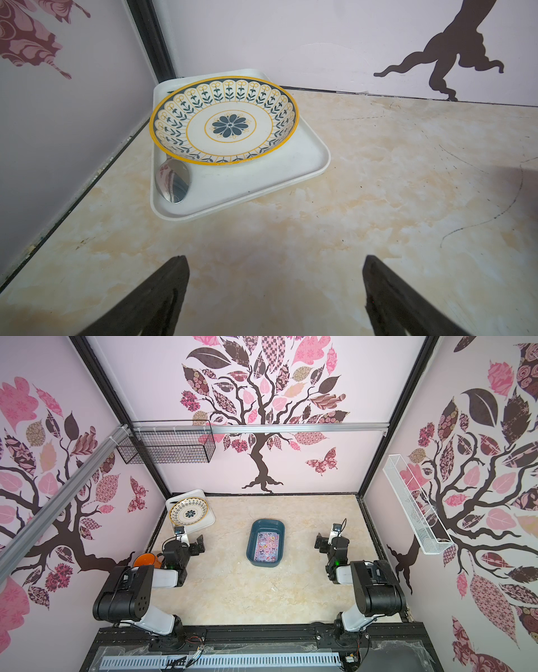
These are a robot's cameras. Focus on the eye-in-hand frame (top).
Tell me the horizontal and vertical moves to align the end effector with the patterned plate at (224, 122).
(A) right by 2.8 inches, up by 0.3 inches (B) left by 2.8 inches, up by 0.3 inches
(B) left by 2.8 inches, up by 0.3 inches
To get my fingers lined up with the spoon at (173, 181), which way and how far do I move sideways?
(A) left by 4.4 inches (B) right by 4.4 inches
(A) left by 4.4 inches
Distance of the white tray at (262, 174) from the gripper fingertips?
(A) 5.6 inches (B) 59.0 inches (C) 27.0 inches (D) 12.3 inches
(A) 5.6 inches
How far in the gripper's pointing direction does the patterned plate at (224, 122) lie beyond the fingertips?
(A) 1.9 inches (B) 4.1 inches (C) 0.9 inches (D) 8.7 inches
(D) 8.7 inches
